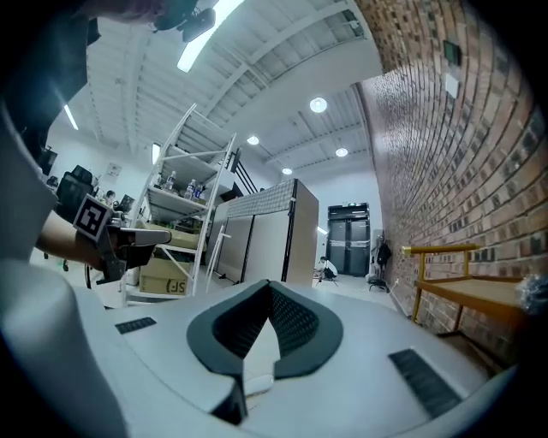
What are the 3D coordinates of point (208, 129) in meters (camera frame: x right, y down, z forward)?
(-0.685, -0.990, 1.218)

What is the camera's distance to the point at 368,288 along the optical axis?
2.650 m

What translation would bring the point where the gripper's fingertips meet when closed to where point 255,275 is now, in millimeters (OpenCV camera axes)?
(-209, 852, 1811)

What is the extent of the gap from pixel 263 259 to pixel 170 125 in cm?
343.8

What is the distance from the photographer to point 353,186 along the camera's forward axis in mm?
5445

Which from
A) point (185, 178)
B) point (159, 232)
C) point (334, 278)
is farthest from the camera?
point (334, 278)

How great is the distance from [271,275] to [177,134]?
2146mm

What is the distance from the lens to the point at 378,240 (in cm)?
276.8

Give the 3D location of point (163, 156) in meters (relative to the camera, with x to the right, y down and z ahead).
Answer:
(-1.026, -0.597, 0.986)

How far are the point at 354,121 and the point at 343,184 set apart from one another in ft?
9.587

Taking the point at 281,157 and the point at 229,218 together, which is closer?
the point at 229,218

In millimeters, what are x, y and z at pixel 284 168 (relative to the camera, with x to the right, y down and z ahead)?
(928, -2938, 7555)

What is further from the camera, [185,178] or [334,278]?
[334,278]

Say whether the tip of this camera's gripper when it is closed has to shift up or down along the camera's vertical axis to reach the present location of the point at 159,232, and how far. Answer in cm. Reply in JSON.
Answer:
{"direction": "up", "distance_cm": 2.3}

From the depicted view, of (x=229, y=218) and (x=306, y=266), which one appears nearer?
(x=306, y=266)

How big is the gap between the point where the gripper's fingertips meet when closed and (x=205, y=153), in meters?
1.369

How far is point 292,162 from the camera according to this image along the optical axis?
7308mm

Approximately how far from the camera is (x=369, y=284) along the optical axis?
3119mm

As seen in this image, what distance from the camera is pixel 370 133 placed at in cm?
344.2

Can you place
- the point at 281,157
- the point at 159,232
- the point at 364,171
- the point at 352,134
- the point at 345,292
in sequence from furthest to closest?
1. the point at 281,157
2. the point at 364,171
3. the point at 352,134
4. the point at 345,292
5. the point at 159,232

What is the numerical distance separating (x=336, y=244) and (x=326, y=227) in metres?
0.939

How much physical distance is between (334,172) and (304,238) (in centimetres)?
587.8

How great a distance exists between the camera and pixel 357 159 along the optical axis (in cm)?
550.2

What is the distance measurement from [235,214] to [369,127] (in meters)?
5.177

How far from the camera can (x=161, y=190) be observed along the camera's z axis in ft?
2.827

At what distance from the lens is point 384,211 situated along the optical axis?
3.434 metres

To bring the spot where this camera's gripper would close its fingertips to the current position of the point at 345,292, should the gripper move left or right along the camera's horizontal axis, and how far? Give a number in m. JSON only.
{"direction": "right", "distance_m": 1.711}
